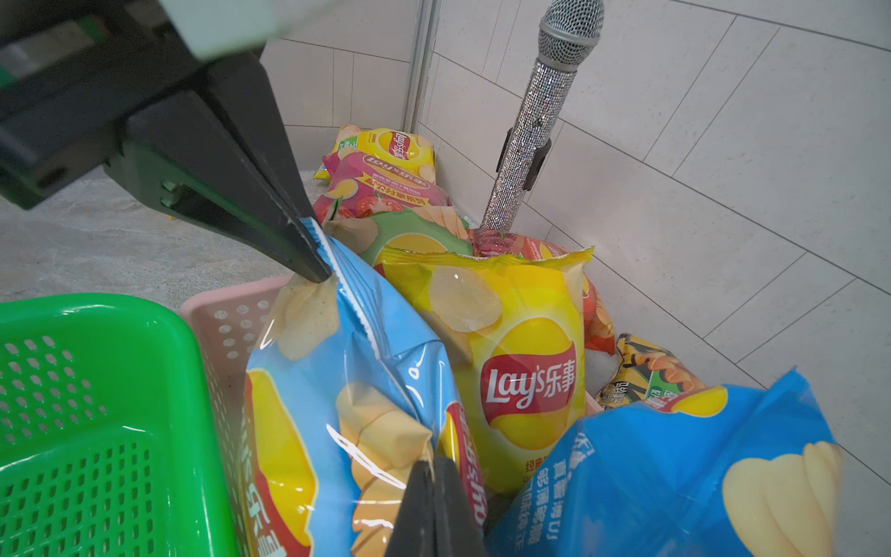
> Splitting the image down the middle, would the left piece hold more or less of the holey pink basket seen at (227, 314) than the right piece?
more
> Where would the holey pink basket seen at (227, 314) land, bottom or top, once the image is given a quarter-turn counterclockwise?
bottom
